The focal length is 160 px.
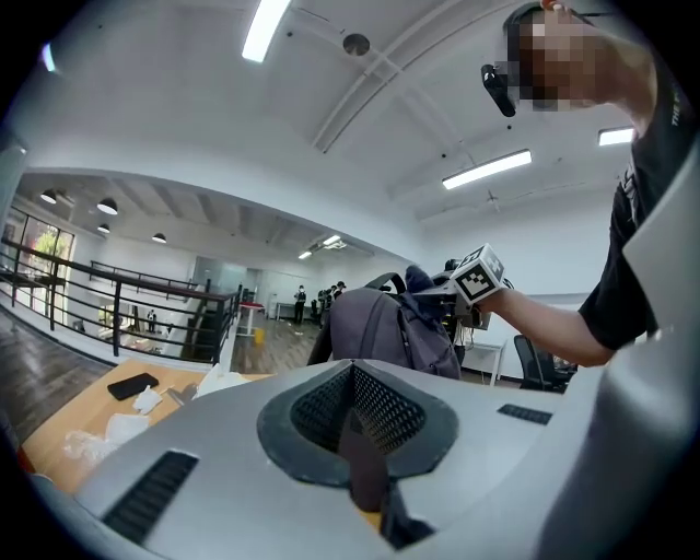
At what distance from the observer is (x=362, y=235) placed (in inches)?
106.77

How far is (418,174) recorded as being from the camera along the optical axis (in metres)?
2.569

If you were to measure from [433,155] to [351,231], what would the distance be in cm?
182.4

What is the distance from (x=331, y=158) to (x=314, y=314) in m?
4.750

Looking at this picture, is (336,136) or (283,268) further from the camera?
(283,268)

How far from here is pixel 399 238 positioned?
3.250 metres

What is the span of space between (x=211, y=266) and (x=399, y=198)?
618.9 centimetres

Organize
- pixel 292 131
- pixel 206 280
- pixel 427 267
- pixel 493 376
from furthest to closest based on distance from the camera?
pixel 206 280 → pixel 427 267 → pixel 292 131 → pixel 493 376

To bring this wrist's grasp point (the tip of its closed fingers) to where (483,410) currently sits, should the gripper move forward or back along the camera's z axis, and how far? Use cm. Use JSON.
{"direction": "back", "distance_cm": 6.3}

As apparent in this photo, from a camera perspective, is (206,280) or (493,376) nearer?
(493,376)

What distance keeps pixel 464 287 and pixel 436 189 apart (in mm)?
3306

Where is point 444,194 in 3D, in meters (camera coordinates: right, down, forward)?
(1.808, -1.648, 2.770)

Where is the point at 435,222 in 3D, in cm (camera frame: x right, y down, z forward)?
(195.2, -130.3, 349.1)

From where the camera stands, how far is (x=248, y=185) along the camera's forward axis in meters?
1.741

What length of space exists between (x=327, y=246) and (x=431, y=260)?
2.864 metres

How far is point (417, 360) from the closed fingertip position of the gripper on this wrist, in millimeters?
151

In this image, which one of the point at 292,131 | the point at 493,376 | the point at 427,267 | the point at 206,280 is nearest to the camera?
the point at 493,376

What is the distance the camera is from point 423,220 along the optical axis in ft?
11.503

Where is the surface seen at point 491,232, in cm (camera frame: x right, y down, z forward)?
(268.7, -89.0, 256.1)

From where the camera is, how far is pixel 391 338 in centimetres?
22.9

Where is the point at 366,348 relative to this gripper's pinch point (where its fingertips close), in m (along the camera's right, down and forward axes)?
(0.014, 0.045, 0.112)

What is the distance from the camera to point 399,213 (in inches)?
130.14

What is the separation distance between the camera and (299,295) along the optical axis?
5.592 m

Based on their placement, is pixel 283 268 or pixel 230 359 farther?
pixel 283 268

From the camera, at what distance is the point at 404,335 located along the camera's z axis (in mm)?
233

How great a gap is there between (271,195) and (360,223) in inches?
56.88

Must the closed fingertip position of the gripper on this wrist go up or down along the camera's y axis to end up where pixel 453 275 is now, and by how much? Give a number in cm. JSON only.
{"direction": "up", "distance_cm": 6.0}
